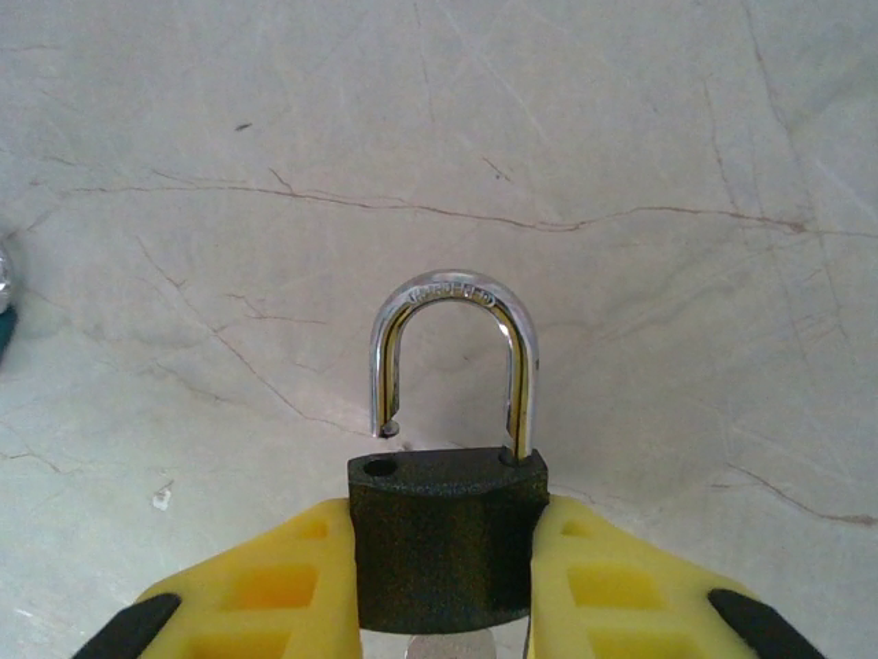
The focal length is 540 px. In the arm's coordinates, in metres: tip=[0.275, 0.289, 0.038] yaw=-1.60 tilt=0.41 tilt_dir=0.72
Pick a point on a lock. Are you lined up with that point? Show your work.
Lock: at (442, 541)
Going straight down, the gripper lands at: (441, 534)
Gap right in the image ≈ 0.003 m
Gap up in the image ≈ 0.006 m
Image right, in the arm's axes = (cos(yaw), sin(yaw)) = (cos(-1.60), sin(-1.60)) = (-0.029, -1.000)
Image up, in the arm's axes = (-sin(yaw), cos(yaw)) = (1.000, -0.029)
Move = gap right · image right + gap up · image up = 0.003 · (-0.029, -1.000) + 0.006 · (1.000, -0.029) = (0.006, -0.003) m
Target = tip + move = (0.275, 0.289) + (0.006, -0.003) = (0.281, 0.286) m
Length of the move = √(0.006² + (-0.003)²) = 0.007 m
Lined up (within 0.02 m)? 0.007 < 0.02, so yes
